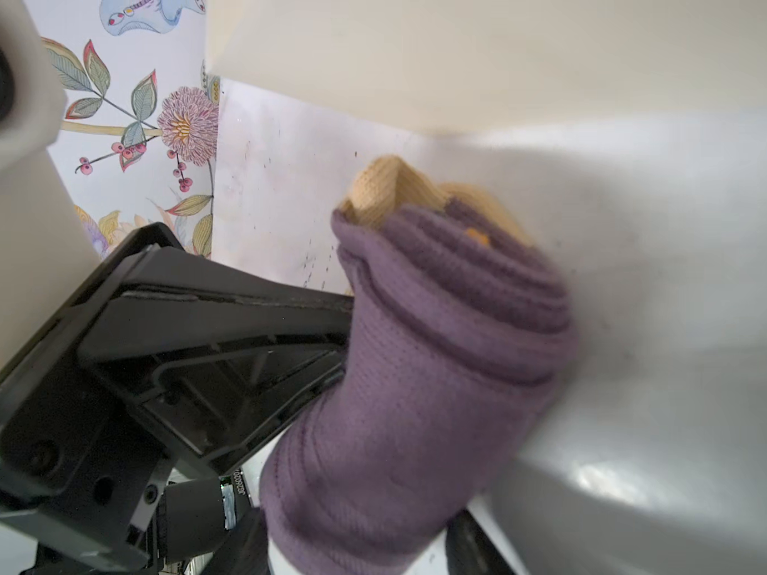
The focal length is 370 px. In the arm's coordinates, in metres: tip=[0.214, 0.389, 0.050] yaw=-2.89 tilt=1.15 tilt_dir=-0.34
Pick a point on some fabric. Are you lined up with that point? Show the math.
Fabric: pixel (342, 502)
Where the gripper would land if it went straight down: (350, 529)
Error right in the image ≈ 0.003 m
Error up in the image ≈ 0.007 m
Image right, in the arm's axes = (cos(yaw), sin(yaw)) = (cos(-2.89), sin(-2.89)) = (-0.969, -0.249)
Image up, in the arm's axes = (-sin(yaw), cos(yaw)) = (0.249, -0.969)
Move = error right · image right + error up · image up = 0.003 · (-0.969, -0.249) + 0.007 · (0.249, -0.969) = (-0.001, -0.008) m
Target = tip + move = (0.214, 0.389) + (-0.001, -0.008) = (0.213, 0.381) m
Length of the move = √((-0.001)² + (-0.008)²) = 0.008 m
Lined up (within 0.02 m)? 0.008 < 0.02, so yes
